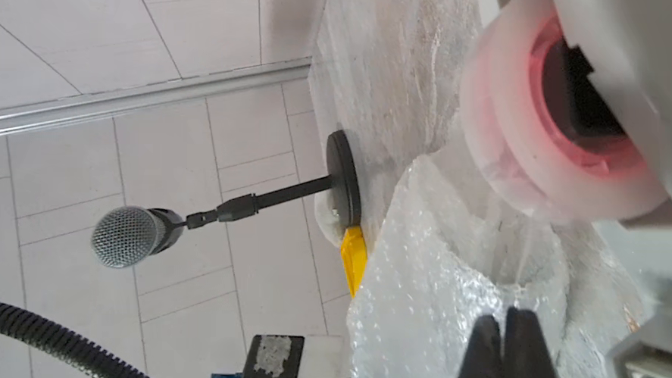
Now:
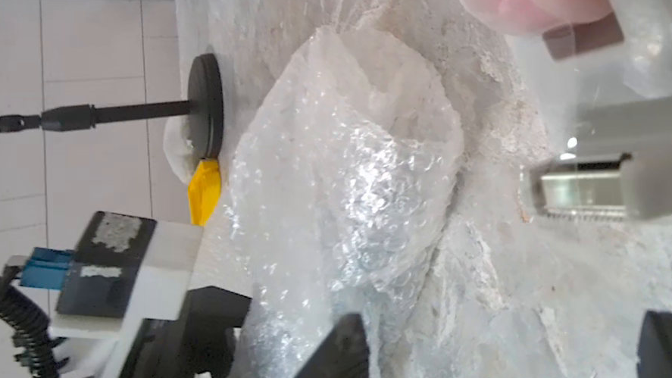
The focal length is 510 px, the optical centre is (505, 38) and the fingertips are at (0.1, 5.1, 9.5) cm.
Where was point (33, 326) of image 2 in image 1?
out of view
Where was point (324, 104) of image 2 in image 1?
[429, 245]
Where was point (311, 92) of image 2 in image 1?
[417, 229]
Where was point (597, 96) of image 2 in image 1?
out of view
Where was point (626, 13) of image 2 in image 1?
out of view
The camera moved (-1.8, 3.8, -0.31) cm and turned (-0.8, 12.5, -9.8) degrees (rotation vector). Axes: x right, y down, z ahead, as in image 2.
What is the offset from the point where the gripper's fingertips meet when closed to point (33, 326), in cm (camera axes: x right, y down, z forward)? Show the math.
Same point in image 1: out of view, so can't triangulate
Depth ≈ 22.2 cm
Right of the camera ≈ -20.6 cm
Down from the camera ≈ 11.7 cm
Offset = (right, down, depth) − fingertips = (-20.6, 11.7, 22.2) − (0.1, 5.1, 9.5) = (-20.7, 6.6, 12.7) cm
Between the fingers? no
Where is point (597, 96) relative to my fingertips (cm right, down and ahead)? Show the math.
Same point in image 1: out of view, so can't triangulate
Depth ≈ 12.4 cm
Right of the camera = (x − centre x) × depth ÷ focal length = (597 − 505) × 12.4 ÷ 510 = 2.2 cm
Down from the camera = (y − centre y) × depth ÷ focal length = (96 − 38) × 12.4 ÷ 510 = 1.4 cm
Offset = (right, down, depth) − fingertips = (2.2, 1.4, 12.4) − (0.1, 5.1, 9.5) = (2.1, -3.7, 2.9) cm
Between the fingers? no
